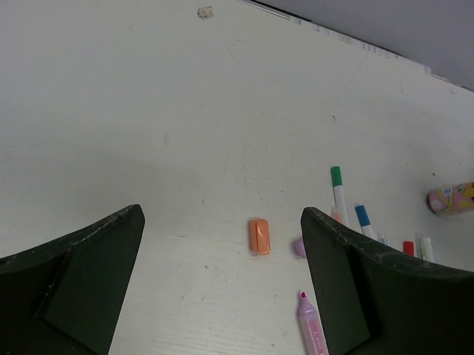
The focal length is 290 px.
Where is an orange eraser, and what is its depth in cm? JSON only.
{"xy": [259, 231], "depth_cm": 36.6}
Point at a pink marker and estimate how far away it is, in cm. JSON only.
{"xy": [312, 328], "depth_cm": 35.3}
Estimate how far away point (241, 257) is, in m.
0.364
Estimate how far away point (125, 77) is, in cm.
39.0
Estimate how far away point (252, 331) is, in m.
0.341
